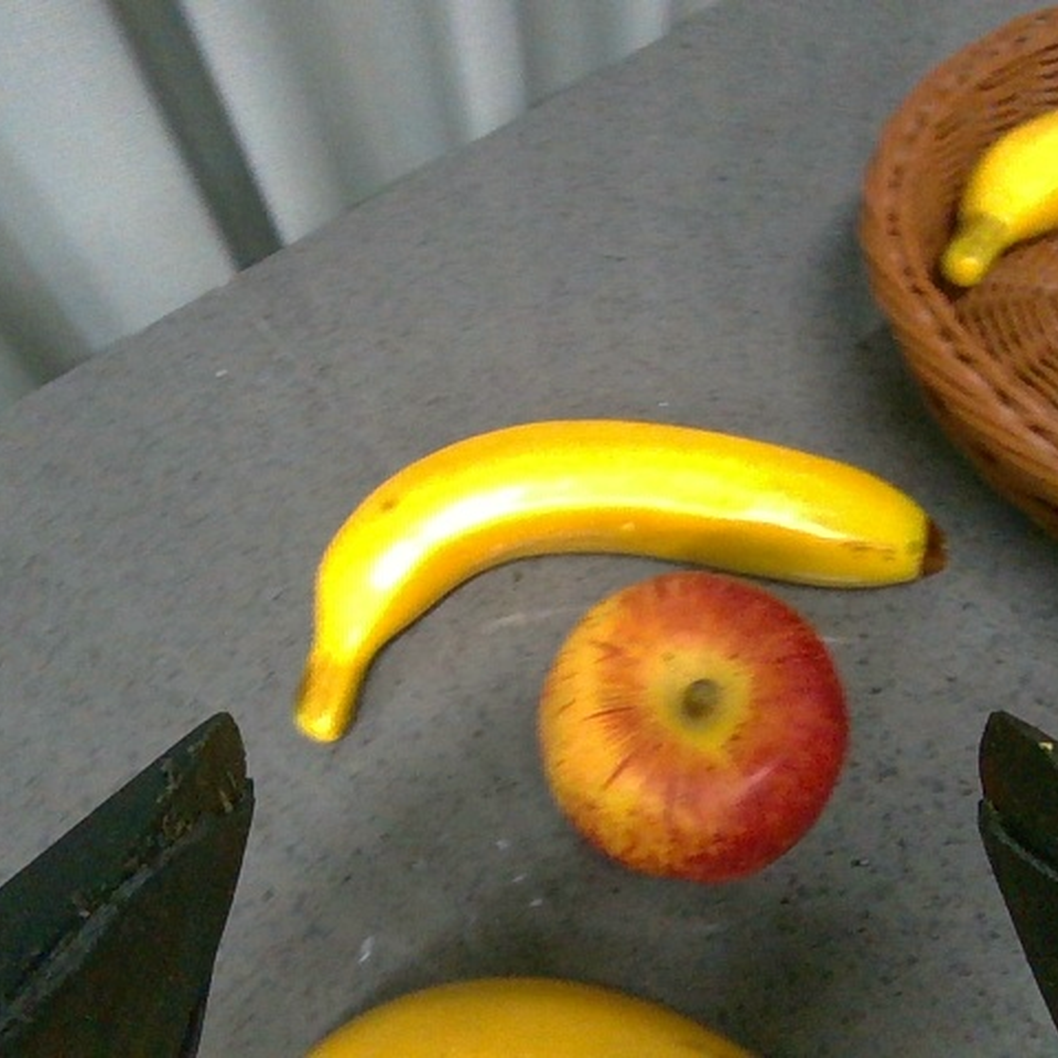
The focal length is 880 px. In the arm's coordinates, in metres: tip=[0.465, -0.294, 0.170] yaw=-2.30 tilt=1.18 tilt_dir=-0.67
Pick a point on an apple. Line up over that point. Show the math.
Apple: pixel (695, 715)
Where the gripper would land: (623, 981)
Offset right in the picture ≈ 0.021 m
Offset up in the picture ≈ 0.040 m
Picture right, in the arm's axes = (cos(yaw), sin(yaw)) = (cos(-2.30), sin(-2.30)) = (-0.666, -0.746)
Picture up, in the arm's axes = (-sin(yaw), cos(yaw)) = (0.746, -0.666)
Move = offset right * picture right + offset up * picture up = 0.021 * (-0.666, -0.746) + 0.040 * (0.746, -0.666) = (0.016, -0.042) m
Goal = tip + move = (0.465, -0.294) + (0.016, -0.042) = (0.481, -0.336) m
Length of the move = sqrt(0.016^2 + (-0.042)^2) = 0.045 m
Lined up already (within 0.02 m)? 0.045 >= 0.02, so no
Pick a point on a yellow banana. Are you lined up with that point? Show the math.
Yellow banana: pixel (679, 494)
Where the gripper would land: (623, 981)
Offset right in the picture ≈ 0.026 m
Offset up in the picture ≈ 0.120 m
Picture right, in the arm's axes = (cos(yaw), sin(yaw)) = (cos(-2.30), sin(-2.30)) = (-0.666, -0.746)
Picture up, in the arm's axes = (-sin(yaw), cos(yaw)) = (0.746, -0.666)
Move = offset right * picture right + offset up * picture up = 0.026 * (-0.666, -0.746) + 0.120 * (0.746, -0.666) = (0.072, -0.099) m
Goal = tip + move = (0.465, -0.294) + (0.072, -0.099) = (0.537, -0.393) m
Length of the move = sqrt(0.072^2 + (-0.099)^2) = 0.122 m
Lined up (within 0.02 m)? 0.122 >= 0.02, so no
